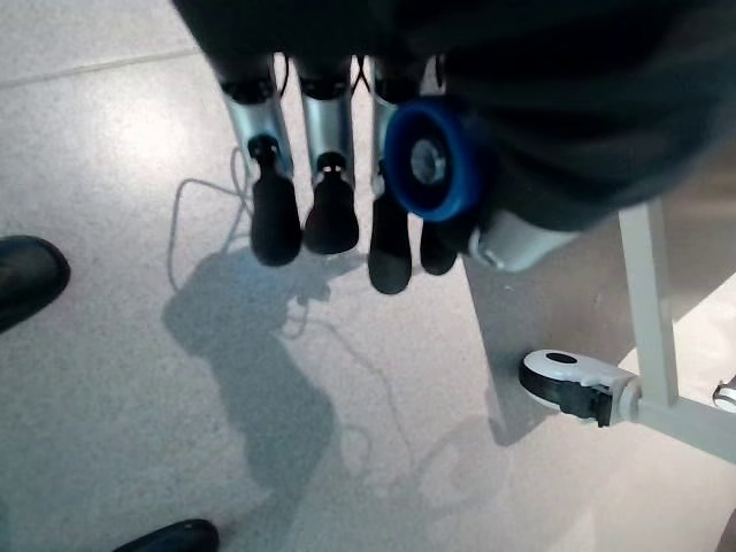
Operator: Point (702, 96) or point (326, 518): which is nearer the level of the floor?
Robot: Point (326, 518)
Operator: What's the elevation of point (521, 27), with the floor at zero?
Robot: Approximately 0.377m
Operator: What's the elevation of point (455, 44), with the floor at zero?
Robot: Approximately 0.368m
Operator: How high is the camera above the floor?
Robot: Approximately 0.417m
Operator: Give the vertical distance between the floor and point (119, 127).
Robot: Approximately 0.000m
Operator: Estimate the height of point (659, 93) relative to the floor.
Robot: Approximately 0.387m
